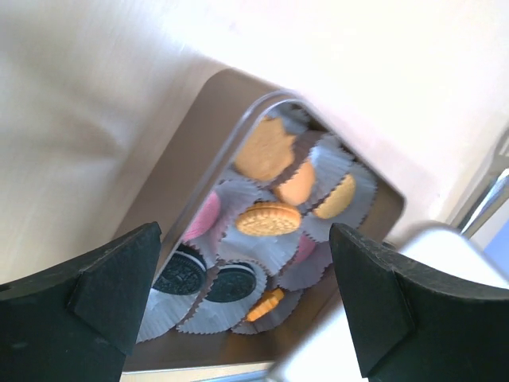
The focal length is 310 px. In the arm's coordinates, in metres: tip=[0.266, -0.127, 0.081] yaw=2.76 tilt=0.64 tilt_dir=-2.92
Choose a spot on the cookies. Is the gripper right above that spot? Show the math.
Cookies: pixel (269, 218)
Spot straight below the gripper: (190, 171)
Gap right in the picture ≈ 0.042 m
Gap up in the picture ≈ -0.035 m
Picture right, in the arm's axes = (cos(yaw), sin(yaw)) = (cos(2.76), sin(2.76)) = (-0.928, 0.372)
Picture up, in the arm's axes = (-sin(yaw), cos(yaw)) = (-0.372, -0.928)
Move = gap right × picture right + gap up × picture up = 0.042 × (-0.928, 0.372) + (-0.035) × (-0.372, -0.928) = (-0.026, 0.048) m
Goal = tip + move = (0.266, -0.127) + (-0.026, 0.048) = (0.240, -0.079) m
Distance to move = √((-0.026)² + 0.048²) = 0.055 m
Lined up (within 0.02 m)? 0.055 ≥ 0.02, so no
